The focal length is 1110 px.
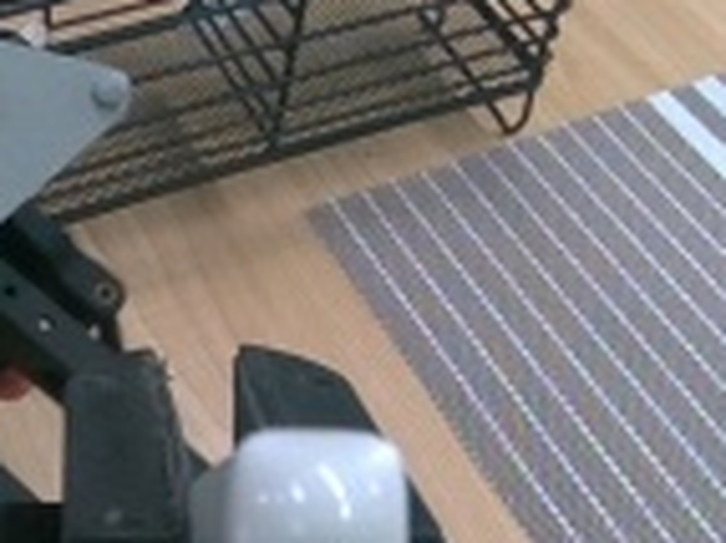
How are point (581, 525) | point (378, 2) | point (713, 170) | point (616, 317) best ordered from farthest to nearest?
point (378, 2), point (713, 170), point (616, 317), point (581, 525)

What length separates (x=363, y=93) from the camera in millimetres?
448

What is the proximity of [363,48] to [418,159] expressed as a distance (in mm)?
62

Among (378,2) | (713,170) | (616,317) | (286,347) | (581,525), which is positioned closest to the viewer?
(581,525)

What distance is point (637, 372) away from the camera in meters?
0.38

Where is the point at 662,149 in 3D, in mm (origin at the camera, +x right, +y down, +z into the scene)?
(107, -44, 455)

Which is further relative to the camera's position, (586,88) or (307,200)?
(586,88)

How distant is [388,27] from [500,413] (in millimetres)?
186

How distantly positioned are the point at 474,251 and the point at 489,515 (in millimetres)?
104

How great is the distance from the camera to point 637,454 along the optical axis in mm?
363

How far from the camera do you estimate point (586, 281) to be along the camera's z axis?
40.6 centimetres

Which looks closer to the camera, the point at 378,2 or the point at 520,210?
the point at 520,210

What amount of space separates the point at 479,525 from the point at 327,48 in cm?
21.2

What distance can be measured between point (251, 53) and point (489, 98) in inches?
3.83

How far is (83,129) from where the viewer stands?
182 mm

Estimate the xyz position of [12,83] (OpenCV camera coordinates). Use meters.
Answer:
(-0.056, -0.031, 0.175)

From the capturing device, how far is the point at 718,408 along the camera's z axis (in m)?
0.38

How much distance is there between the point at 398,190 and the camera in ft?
1.38

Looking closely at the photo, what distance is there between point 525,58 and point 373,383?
0.450 feet

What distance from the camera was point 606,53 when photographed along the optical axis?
0.49 m

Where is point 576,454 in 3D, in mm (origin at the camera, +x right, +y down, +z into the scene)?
(63, 57, 359)

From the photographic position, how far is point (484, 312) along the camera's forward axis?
38.9 centimetres

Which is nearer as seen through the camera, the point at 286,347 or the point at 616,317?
the point at 286,347
